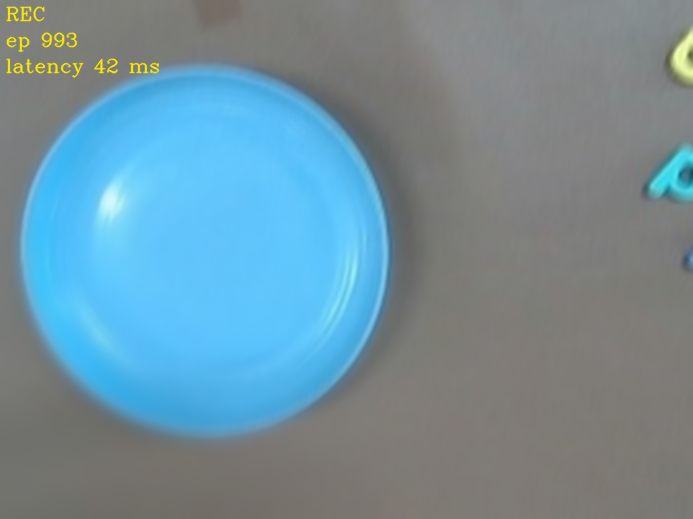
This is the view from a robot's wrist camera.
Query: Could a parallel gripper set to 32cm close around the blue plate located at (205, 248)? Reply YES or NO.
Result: YES
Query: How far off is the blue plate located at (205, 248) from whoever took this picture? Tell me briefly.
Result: From the viewpoint of this photo, the blue plate located at (205, 248) is 55.0cm away.
